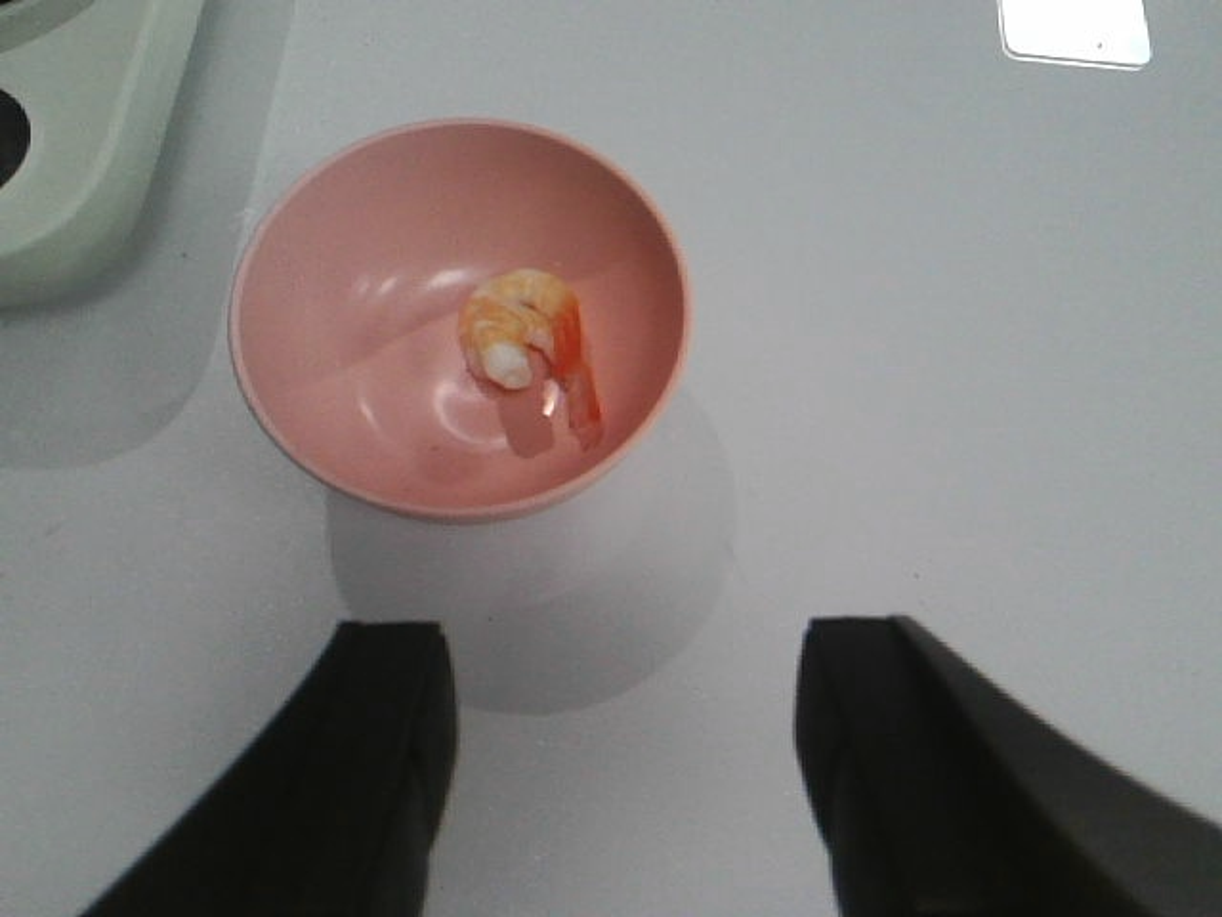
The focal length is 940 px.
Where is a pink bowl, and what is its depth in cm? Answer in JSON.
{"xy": [358, 272], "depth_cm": 31.3}
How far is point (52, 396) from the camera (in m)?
0.326
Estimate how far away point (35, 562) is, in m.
0.304
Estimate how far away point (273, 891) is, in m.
0.074
